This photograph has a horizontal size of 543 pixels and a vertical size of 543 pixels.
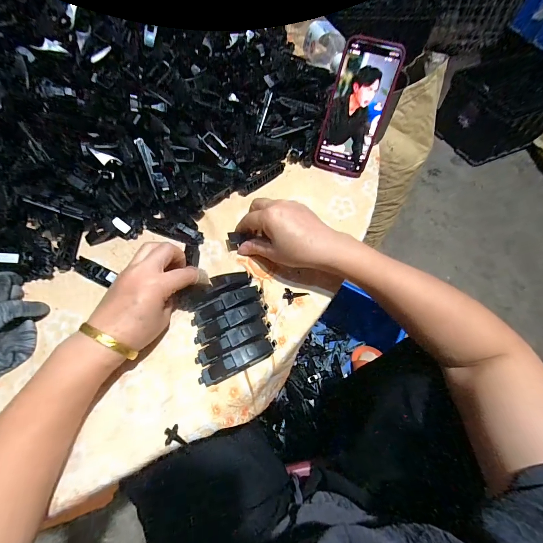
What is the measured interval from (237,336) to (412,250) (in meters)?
1.180

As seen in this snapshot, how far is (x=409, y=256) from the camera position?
1272mm

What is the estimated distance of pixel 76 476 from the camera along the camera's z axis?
0.813ft

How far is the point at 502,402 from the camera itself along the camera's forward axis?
0.860ft

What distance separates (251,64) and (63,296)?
0.406 m

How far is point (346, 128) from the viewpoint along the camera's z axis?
41.2 centimetres

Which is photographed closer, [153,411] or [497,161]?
[153,411]

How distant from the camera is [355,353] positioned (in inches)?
30.84

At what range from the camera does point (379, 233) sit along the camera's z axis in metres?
1.131

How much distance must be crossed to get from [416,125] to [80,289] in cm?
93.0

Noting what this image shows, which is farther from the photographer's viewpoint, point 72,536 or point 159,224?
point 72,536

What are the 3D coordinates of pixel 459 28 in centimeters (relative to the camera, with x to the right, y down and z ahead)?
(99.6, -129.0, 155.4)

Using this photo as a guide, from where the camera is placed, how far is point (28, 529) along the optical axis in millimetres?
215

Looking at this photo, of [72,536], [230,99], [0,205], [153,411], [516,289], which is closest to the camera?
[153,411]

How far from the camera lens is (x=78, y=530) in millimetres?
807

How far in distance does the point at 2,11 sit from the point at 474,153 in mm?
1591

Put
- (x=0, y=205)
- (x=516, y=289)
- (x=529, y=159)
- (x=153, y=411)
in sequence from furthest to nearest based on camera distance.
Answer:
(x=529, y=159)
(x=516, y=289)
(x=0, y=205)
(x=153, y=411)

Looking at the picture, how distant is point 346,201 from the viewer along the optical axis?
0.413 meters

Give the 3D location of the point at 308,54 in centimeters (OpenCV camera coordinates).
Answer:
(7.2, -42.0, 56.7)

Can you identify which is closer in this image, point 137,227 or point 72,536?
point 137,227

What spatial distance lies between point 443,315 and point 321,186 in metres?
0.231

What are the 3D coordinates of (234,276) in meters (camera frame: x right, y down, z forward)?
(-0.042, 0.006, 0.331)

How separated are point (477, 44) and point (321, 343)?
179.7cm
